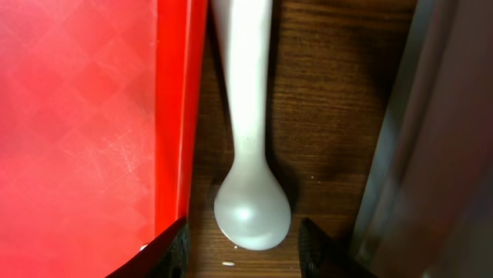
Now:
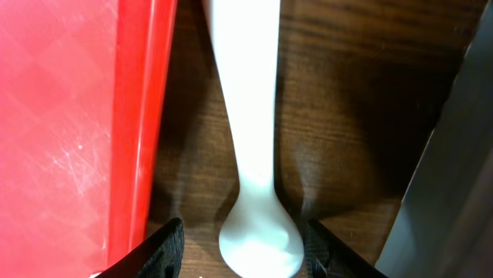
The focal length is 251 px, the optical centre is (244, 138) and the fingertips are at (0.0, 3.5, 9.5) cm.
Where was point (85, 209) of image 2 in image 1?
[134, 186]
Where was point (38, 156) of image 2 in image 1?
[96, 140]
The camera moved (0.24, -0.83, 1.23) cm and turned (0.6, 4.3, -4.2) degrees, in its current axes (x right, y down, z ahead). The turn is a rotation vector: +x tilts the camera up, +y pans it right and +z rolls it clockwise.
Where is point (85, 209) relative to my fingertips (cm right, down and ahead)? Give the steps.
Match in image 1: (134, 186)
Lens distortion: small
Corrected for the turn = (134, 186) rotated by (-0.6, -4.3, 4.2) degrees = (107, 181)
Parallax in y = 181 - 209 = -28 px
Pixels from centre = 181 - 138 = 43 px
Depth = (focal length × move down - pixels from centre × move ahead) / parallax = (251 × (-0.83) - 43 × 1.23) / (-28) = (-208.33 - 52.89) / (-28) = -261.22 / (-28) = 9.3 cm
Right of the camera = (x - centre x) × depth / focal length = (85 - 244) × 9.3 / 251 = -5.9 cm
Down from the camera = (y - centre y) × depth / focal length = (209 - 138) × 9.3 / 251 = 2.6 cm
Offset = (right, down, depth) - fingertips = (-5.9, 2.6, 9.3) - (0.0, 3.5, 9.5) = (-5.9, -0.9, -0.2) cm
Between the fingers? no
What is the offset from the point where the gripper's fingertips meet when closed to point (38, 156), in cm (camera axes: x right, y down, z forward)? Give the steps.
Match in image 1: (96, 140)
Lens distortion: small
Corrected for the turn = (96, 140) rotated by (-0.6, -4.3, 4.2) degrees = (70, 131)
Parallax in x = 70 - 38 = 32 px
Pixels from centre = 70 - 244 = -174 px
Depth = (focal length × move right - pixels from centre × move ahead) / parallax = (251 × 0.24 - (-174) × 1.23) / 32 = (60.24 - (-214.02)) / 32 = 274.26 / 32 = 8.6 cm
Right of the camera = (x - centre x) × depth / focal length = (38 - 244) × 8.6 / 251 = -7.1 cm
Down from the camera = (y - centre y) × depth / focal length = (156 - 138) × 8.6 / 251 = 0.6 cm
Offset = (right, down, depth) - fingertips = (-7.1, 0.6, 8.6) - (0.0, 3.5, 9.5) = (-7.1, -2.9, -0.9) cm
Between the fingers? no
